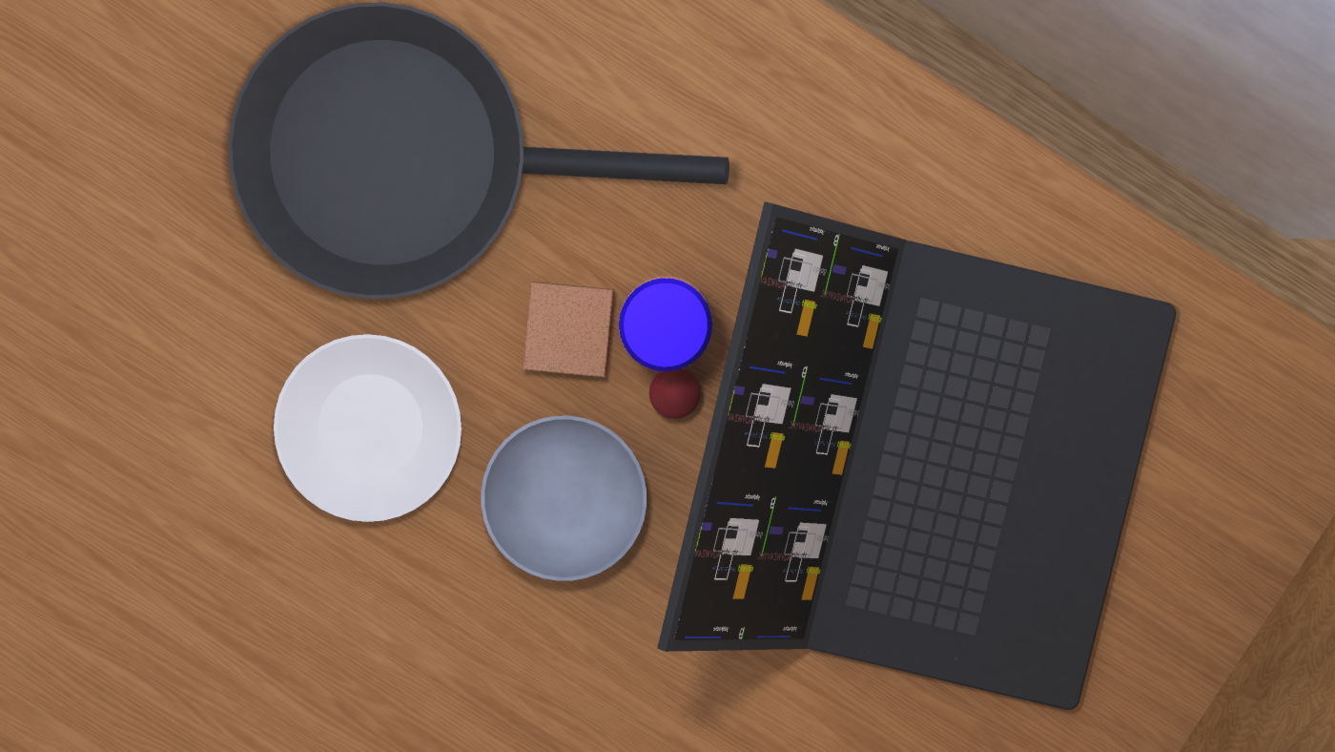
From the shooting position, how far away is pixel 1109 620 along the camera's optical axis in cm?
207.3

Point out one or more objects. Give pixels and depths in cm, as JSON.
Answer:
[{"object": "plate", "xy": [367, 428], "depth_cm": 206.1}, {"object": "box", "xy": [568, 329], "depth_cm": 202.9}]

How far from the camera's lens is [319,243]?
6.733ft

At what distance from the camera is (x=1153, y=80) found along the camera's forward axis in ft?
8.049

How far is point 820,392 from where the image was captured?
198.5 cm

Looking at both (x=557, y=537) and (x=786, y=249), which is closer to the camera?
(x=786, y=249)

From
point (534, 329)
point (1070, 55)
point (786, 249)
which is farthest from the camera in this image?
point (1070, 55)

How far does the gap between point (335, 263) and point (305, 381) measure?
0.328ft

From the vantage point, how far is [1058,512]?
2.056 m

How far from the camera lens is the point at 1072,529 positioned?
2.057m

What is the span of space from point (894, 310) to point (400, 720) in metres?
0.538

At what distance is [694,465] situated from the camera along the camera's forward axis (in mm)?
2066

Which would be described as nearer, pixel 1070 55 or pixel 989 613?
pixel 989 613

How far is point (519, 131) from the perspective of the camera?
200.6 cm

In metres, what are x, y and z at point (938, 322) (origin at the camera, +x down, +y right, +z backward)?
(-0.045, 0.225, -2.047)

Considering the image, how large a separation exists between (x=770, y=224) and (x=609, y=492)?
31.4cm

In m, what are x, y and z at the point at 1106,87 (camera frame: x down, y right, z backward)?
(-0.311, 0.474, -2.666)

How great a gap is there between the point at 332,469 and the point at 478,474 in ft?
0.398
